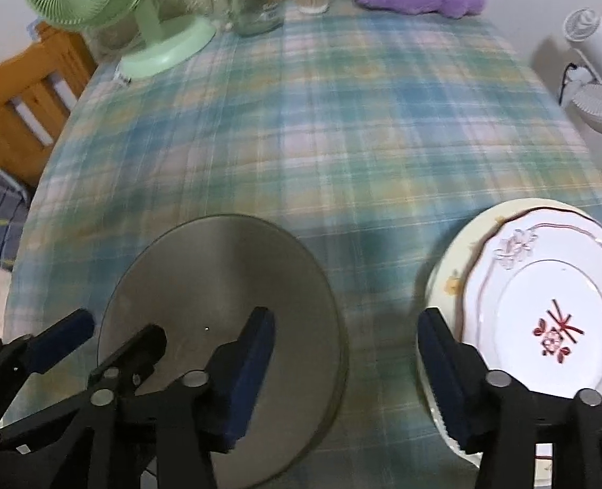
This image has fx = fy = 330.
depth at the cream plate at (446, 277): 7.4 in
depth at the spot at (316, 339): 4.6 in
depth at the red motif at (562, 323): 6.8 in
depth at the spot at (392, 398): 7.8 in
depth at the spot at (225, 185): 11.5 in
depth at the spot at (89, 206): 12.0 in
